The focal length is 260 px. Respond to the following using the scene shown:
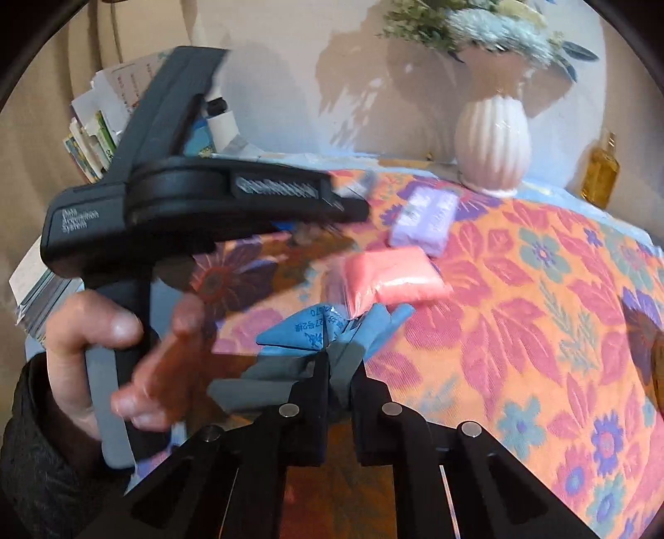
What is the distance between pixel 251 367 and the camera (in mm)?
133

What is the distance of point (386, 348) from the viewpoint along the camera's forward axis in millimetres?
142

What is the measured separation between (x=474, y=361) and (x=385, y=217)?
149 millimetres

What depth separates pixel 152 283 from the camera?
92 mm

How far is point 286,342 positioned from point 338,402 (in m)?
0.052

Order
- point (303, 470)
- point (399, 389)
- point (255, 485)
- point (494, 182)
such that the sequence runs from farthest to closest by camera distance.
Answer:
point (494, 182) → point (399, 389) → point (303, 470) → point (255, 485)

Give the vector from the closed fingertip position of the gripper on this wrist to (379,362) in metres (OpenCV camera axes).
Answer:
(0.023, 0.001, 0.008)

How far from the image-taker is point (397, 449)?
0.063 meters

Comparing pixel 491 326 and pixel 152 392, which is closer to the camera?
pixel 152 392

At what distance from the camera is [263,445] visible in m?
0.060

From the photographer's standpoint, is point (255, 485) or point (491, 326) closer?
point (255, 485)

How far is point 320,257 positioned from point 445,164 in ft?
0.811

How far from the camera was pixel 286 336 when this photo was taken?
0.139 meters

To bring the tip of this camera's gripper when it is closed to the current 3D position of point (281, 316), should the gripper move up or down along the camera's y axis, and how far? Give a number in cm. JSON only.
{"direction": "up", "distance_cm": 2.2}

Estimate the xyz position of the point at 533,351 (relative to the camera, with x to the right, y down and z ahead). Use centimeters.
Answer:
(12.4, 3.6, 12.1)

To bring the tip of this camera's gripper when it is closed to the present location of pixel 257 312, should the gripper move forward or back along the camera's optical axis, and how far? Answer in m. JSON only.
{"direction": "forward", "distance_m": 0.042}

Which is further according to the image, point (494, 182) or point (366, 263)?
point (494, 182)

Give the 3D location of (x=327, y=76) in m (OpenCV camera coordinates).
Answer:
(-0.012, -0.328, 0.282)

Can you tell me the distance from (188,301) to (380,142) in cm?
37.0

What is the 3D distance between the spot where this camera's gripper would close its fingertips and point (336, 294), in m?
0.044

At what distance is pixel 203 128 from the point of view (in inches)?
14.27

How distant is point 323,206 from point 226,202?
0.042 meters

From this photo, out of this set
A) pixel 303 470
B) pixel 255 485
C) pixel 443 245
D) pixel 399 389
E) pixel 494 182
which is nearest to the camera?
pixel 255 485

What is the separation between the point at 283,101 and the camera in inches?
13.05

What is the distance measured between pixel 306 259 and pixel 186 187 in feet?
0.456

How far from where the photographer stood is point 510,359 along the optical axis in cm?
12.2

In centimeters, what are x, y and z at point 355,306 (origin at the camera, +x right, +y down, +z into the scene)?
(1.1, 0.7, 13.7)
